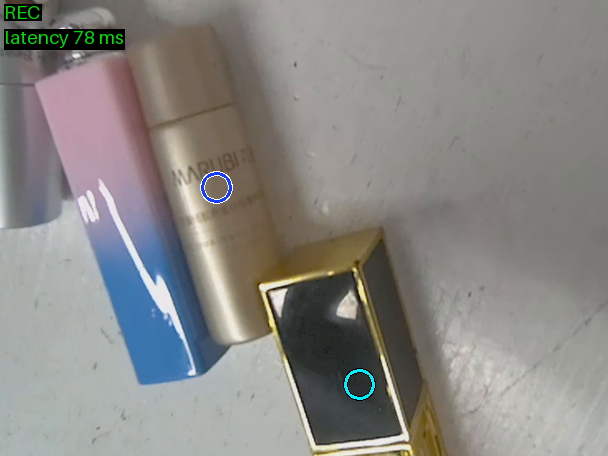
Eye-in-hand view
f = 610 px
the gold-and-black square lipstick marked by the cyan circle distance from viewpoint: 12.8 cm
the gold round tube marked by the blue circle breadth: 2.1 cm
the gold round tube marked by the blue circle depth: 13.3 cm
